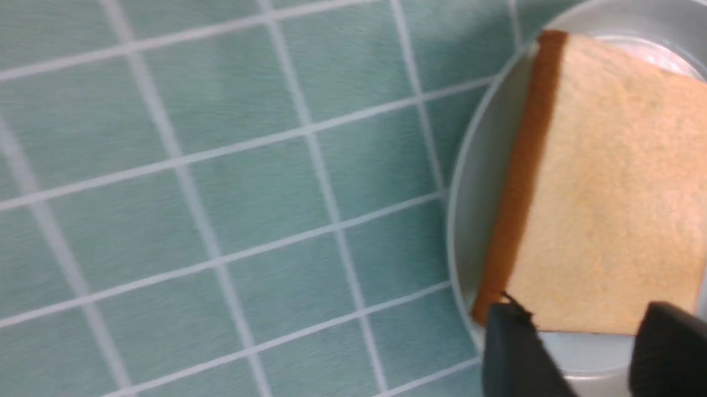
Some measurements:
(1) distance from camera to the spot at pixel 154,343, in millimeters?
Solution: Estimated at 212 millimeters.
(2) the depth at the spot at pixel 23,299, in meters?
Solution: It's roughly 0.194 meters from the lens.
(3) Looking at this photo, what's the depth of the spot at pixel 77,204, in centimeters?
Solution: About 19.4 centimeters from the camera.
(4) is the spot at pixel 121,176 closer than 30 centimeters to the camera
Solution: Yes
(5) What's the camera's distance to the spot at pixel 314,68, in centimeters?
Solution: That's 21.1 centimeters.
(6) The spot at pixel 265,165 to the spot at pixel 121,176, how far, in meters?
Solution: About 0.049 meters, straight-line.
